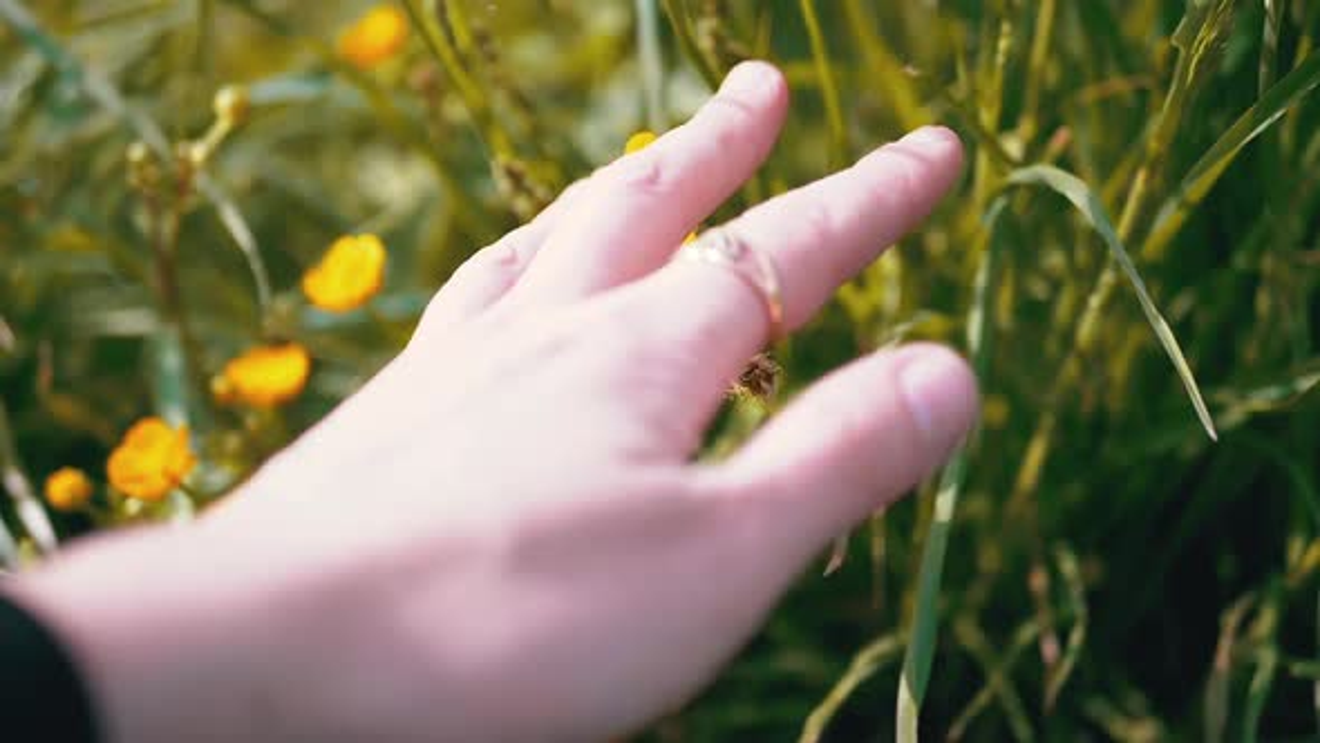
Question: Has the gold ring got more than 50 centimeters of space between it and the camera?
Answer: no

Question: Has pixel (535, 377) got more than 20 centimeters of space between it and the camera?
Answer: yes

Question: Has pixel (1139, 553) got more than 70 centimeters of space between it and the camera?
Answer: no

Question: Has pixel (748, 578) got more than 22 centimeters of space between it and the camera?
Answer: yes

